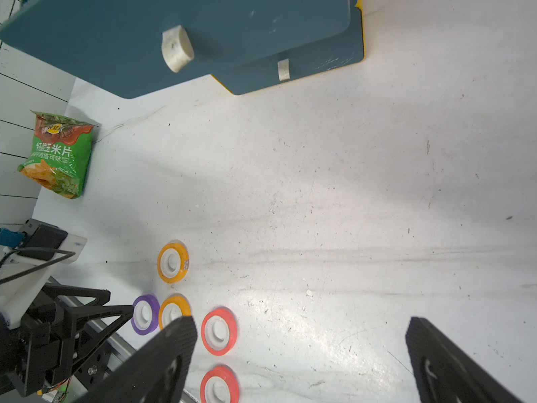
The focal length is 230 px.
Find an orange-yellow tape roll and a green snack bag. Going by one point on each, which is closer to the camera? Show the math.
Orange-yellow tape roll: at (174, 255), depth: about 34.0 cm
Green snack bag: at (55, 165), depth: about 41.8 cm
Depths: 34.0 < 41.8
Closer: orange-yellow tape roll
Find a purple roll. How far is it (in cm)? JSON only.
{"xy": [145, 319], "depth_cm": 34.5}
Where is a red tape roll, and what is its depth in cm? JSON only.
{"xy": [221, 371], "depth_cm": 28.9}
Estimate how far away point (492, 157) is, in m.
0.222
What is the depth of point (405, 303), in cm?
23.1
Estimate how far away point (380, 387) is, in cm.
22.9
